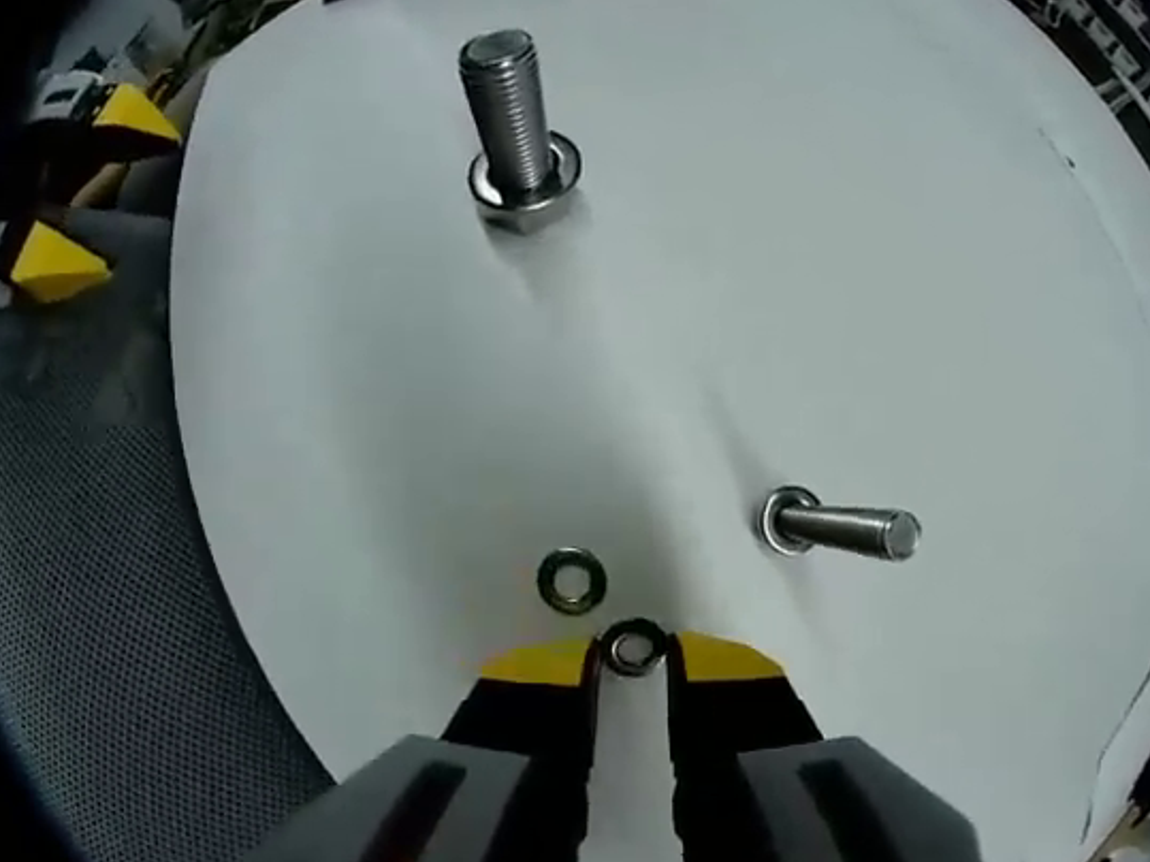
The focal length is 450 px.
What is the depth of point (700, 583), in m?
0.12
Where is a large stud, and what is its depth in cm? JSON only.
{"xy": [508, 135], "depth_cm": 9.8}
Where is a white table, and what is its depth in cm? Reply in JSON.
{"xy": [863, 210], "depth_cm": 14.0}
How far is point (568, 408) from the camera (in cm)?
13.0
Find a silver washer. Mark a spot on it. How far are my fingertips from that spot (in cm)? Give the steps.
Where the fingertips would meet: at (647, 626), depth: about 12.8 cm
Silver washer: at (570, 579), depth: about 12.4 cm
Forward = object depth - fingertip depth = 12.4 - 12.8 = -0.4 cm
Right of the fingertips: about -2.2 cm
Down from the fingertips: about -1.6 cm
Distance = sqrt(forward^2 + right^2 + down^2) = sqrt((-0.4)^2 + (-2.2)^2 + (-1.6)^2) = 2.7 cm
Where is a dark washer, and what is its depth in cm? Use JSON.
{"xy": [634, 647], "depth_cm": 12.1}
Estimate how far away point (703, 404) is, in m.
0.13
